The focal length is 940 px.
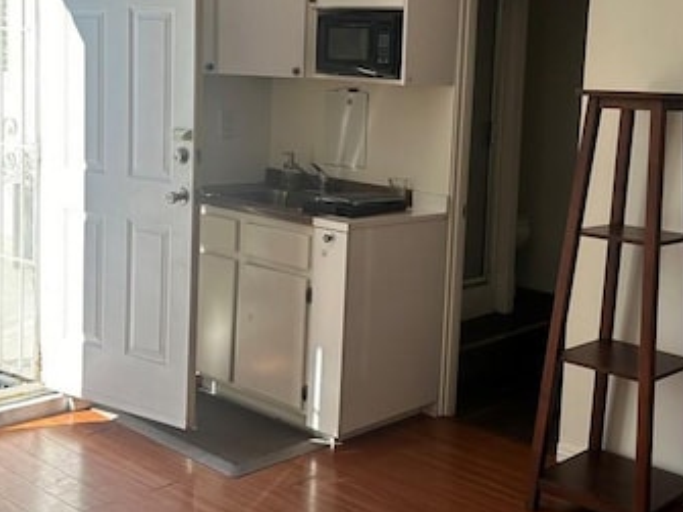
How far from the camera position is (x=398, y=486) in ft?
11.4

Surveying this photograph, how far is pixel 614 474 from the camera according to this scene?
3302mm

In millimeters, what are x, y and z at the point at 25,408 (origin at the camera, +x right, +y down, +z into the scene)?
(-1291, 621, 4010)

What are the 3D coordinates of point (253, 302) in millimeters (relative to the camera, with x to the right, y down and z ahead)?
(-369, 196, 4065)

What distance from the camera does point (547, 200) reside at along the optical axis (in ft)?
18.4

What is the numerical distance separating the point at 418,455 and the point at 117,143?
1.70 m

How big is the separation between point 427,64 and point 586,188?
3.27ft

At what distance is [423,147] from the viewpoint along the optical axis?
4087mm

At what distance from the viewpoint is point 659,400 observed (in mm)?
3365

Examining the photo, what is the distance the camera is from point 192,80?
3449 mm

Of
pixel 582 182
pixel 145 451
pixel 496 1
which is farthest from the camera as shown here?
pixel 496 1

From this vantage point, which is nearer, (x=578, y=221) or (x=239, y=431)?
(x=578, y=221)

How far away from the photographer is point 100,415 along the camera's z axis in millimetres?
4115

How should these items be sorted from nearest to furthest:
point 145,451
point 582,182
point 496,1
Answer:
point 582,182, point 145,451, point 496,1

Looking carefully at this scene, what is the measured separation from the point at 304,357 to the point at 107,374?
80 centimetres

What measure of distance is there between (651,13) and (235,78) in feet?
6.65

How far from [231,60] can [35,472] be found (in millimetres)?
1819

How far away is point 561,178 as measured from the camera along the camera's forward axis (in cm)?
554

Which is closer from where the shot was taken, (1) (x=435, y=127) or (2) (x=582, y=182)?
(2) (x=582, y=182)

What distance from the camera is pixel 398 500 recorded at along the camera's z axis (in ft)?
11.0

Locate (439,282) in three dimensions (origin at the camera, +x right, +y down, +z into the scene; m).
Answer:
(0.43, 0.11, 4.08)

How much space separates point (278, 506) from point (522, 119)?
3.05m

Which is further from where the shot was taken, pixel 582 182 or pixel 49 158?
pixel 49 158
